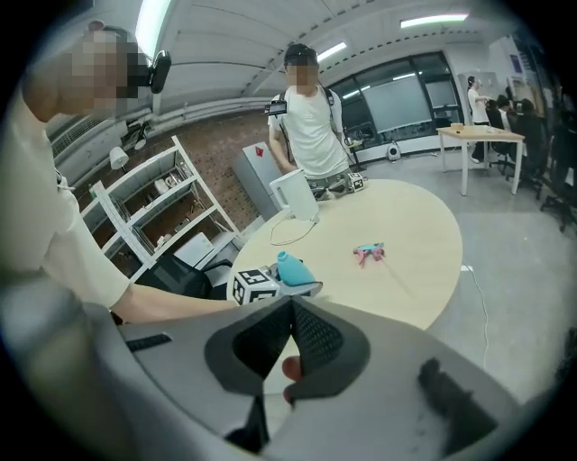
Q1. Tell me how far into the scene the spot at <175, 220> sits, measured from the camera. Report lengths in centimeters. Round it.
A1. The depth is 172 centimeters.

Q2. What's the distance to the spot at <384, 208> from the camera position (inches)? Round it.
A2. Depth: 20 inches.

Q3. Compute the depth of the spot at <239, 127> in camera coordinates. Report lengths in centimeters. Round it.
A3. Estimated at 246 centimeters.

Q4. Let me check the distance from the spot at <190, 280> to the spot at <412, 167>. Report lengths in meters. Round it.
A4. I get 4.17 meters.

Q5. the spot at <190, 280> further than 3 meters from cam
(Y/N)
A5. N

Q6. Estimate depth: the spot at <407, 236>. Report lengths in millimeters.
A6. I'd estimate 342 millimeters.

